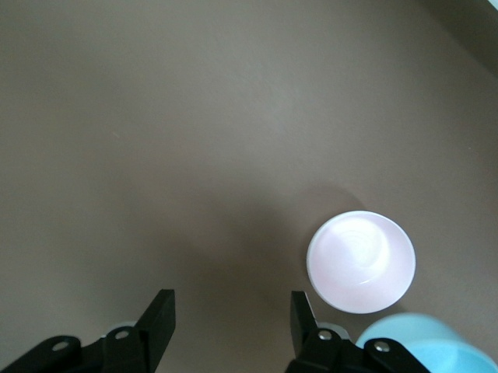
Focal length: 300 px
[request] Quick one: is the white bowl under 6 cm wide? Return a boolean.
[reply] false
